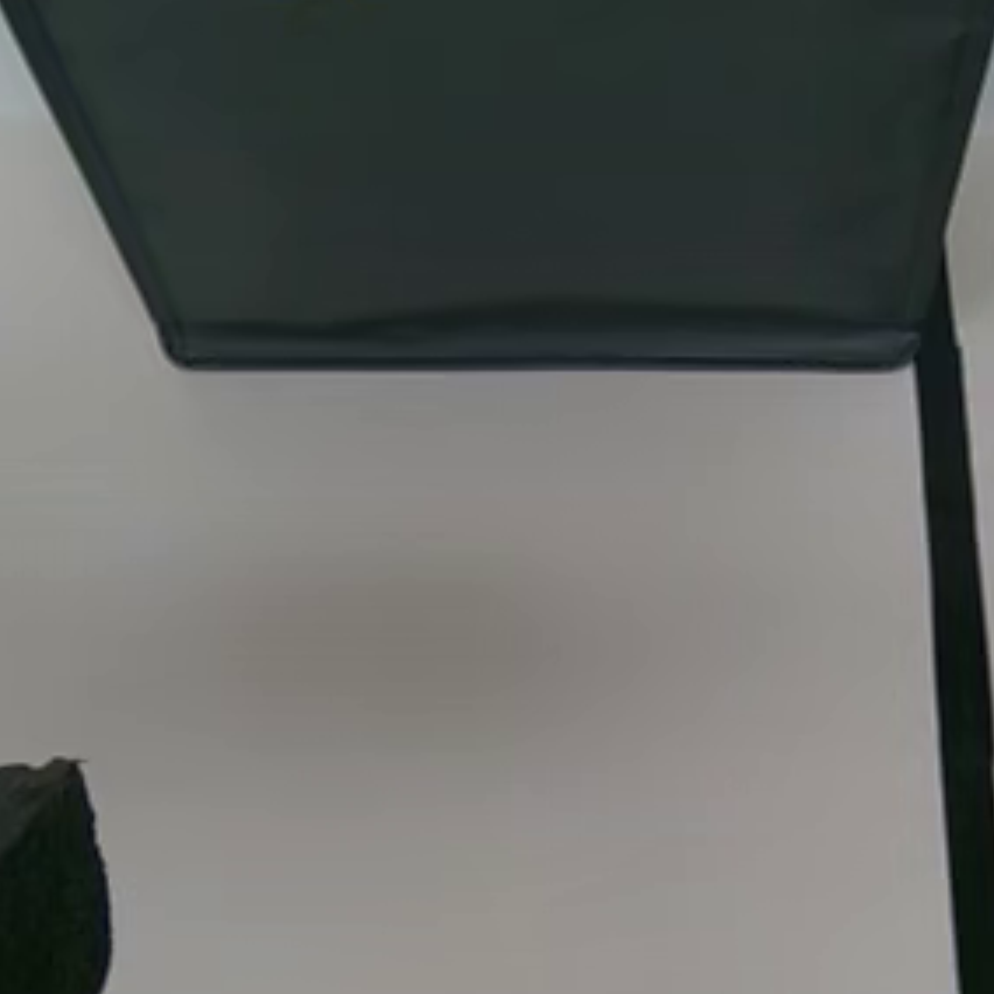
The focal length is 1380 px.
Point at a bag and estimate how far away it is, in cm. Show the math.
Position in the image: (561, 187)
Edge pixels: (57, 120), (971, 120)
Apparent size = 971 - 57 = 914 px
Real size ≈ 28.5 cm
Distance from the camera = focal length * real size / apparent size = 1380 * 28.5 / 914 = 43.0 cm
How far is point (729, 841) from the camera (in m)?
0.455
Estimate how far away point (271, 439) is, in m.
0.518
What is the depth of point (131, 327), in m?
0.540
